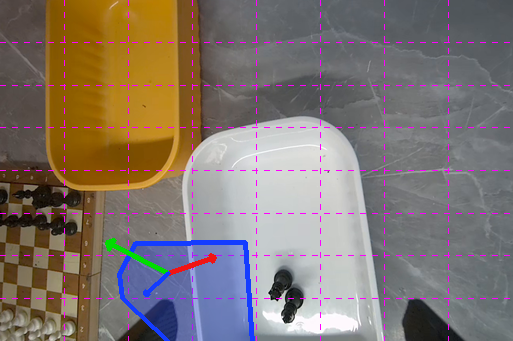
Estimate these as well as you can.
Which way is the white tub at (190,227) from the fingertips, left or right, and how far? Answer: 89 mm left
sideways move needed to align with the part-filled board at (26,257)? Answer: 347 mm left
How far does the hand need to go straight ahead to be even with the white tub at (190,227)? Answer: About 134 mm
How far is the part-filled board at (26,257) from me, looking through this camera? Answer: About 356 mm
